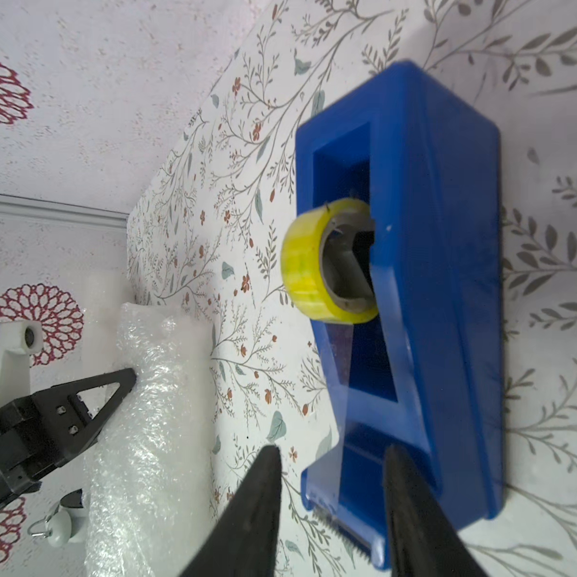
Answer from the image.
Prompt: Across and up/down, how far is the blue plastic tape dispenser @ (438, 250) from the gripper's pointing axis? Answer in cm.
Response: The gripper should go 3.3 cm right and 5.0 cm up.

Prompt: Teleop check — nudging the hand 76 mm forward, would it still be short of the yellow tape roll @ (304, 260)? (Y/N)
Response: N.

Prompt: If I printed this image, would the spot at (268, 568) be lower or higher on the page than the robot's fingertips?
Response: The spot at (268, 568) is lower in the image.

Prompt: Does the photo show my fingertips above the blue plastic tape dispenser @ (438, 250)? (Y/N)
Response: N.

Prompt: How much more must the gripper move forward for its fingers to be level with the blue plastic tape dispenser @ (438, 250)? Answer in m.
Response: Approximately 0.035 m.

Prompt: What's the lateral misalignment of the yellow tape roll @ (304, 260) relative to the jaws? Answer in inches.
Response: I'd say 0.4 in left.

